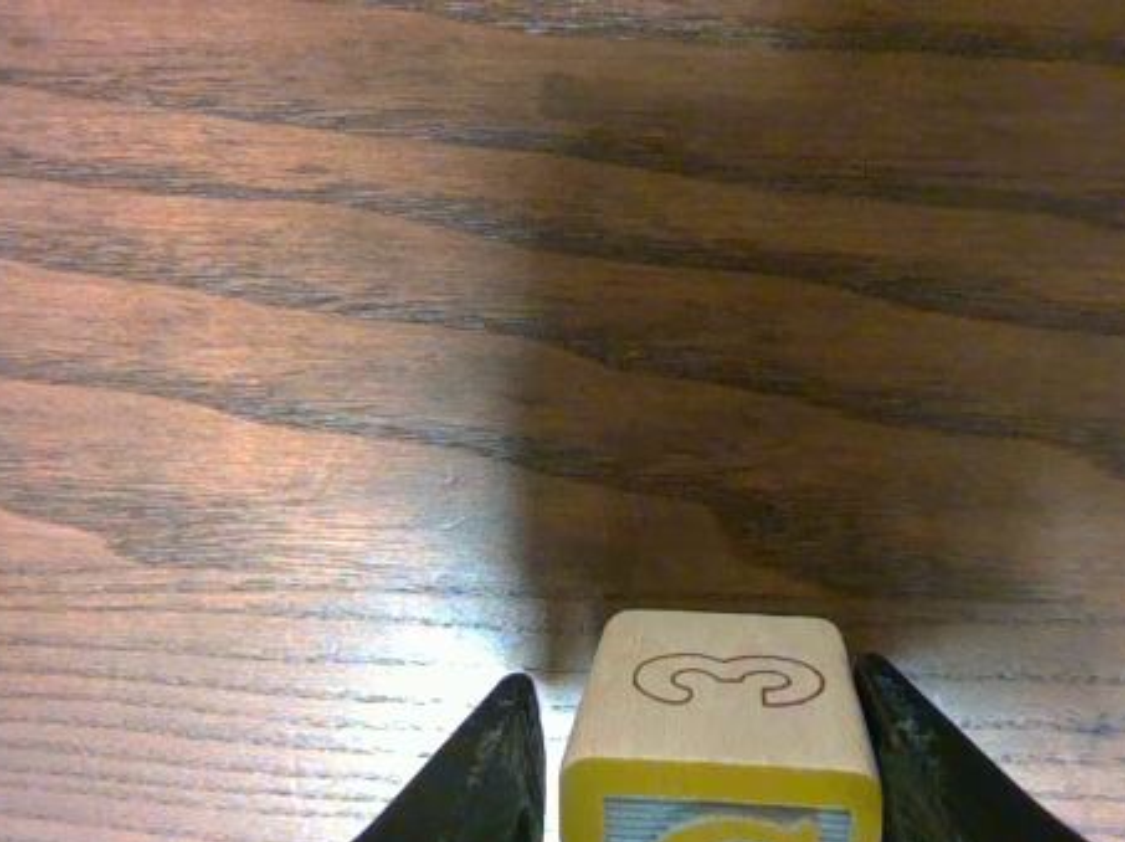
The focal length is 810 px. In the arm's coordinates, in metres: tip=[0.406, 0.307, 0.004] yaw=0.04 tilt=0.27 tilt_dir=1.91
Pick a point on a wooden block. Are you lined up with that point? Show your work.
Wooden block: pixel (721, 728)
Where the gripper would land: (673, 738)
Offset right in the picture ≈ 0.005 m
Offset up in the picture ≈ 0.010 m
Picture right, in the arm's axes = (cos(yaw), sin(yaw)) = (cos(0.04), sin(0.04)) = (0.999, 0.040)
Picture up, in the arm's axes = (-sin(yaw), cos(yaw)) = (-0.040, 0.999)
Move = offset right * picture right + offset up * picture up = 0.005 * (0.999, 0.040) + 0.010 * (-0.040, 0.999) = (0.005, 0.010) m
Target = tip + move = (0.406, 0.307) + (0.005, 0.010) = (0.411, 0.317) m
Length of the move = sqrt(0.005^2 + 0.010^2) = 0.011 m
Lined up (within 0.02 m)? 0.011 < 0.02, so yes
